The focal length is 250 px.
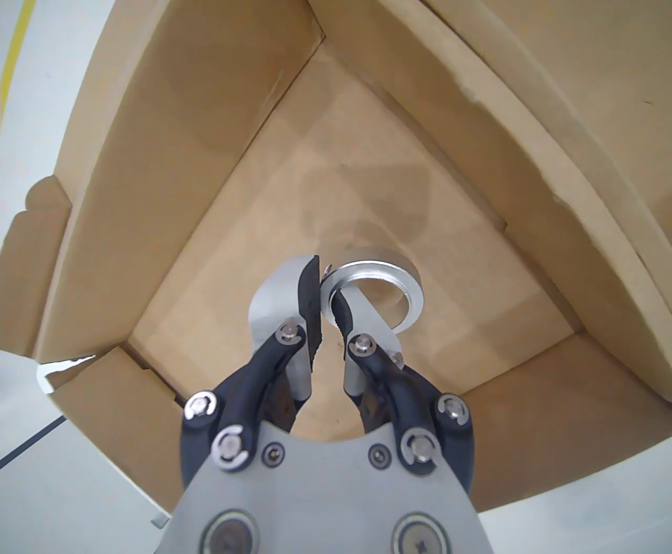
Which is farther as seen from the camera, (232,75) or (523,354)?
(523,354)

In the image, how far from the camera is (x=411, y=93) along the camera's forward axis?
0.290 feet

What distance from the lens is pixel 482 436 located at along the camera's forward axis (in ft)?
0.425

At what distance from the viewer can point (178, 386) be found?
23.3 cm

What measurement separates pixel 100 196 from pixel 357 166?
0.127 meters

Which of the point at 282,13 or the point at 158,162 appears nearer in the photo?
the point at 282,13

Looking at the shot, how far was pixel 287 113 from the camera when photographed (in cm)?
13.2

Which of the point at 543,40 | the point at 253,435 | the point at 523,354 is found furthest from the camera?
the point at 523,354

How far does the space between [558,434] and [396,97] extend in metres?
0.165

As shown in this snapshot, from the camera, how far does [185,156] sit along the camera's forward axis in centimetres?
12.3

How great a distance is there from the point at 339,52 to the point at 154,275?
0.603 feet

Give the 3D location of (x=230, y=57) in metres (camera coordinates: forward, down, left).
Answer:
(0.099, -0.092, 0.040)

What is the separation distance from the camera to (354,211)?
14.0 cm

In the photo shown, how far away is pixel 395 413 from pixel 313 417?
0.151 metres

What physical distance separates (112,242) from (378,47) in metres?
0.161

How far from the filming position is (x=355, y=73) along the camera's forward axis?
0.386 ft

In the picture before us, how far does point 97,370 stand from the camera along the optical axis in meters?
0.207

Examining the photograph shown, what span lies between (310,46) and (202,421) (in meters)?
0.161

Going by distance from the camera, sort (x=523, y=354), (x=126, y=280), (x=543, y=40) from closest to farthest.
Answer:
(x=543, y=40)
(x=523, y=354)
(x=126, y=280)

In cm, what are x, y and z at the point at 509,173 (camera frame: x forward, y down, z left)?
(7.4, -3.3, -5.6)

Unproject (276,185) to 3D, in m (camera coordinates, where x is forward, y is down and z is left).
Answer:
(0.147, -0.056, 0.030)

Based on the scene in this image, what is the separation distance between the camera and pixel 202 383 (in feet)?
0.728

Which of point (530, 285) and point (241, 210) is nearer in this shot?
point (530, 285)
